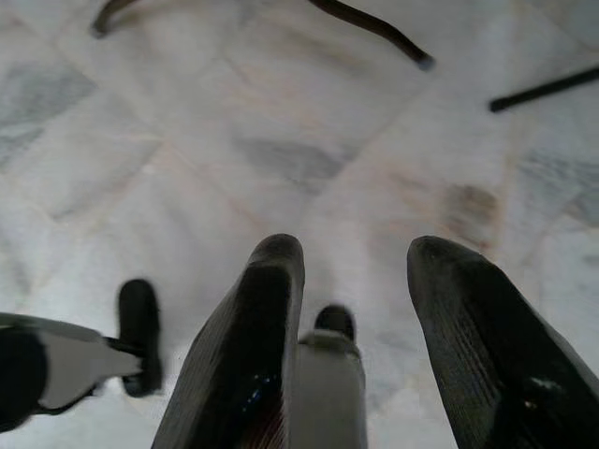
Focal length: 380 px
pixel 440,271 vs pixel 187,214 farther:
pixel 187,214
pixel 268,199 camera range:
26.0 in
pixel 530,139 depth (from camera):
25.7 in
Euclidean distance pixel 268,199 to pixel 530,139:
18.4 in
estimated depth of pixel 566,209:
24.9 in
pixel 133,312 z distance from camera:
24.5 in
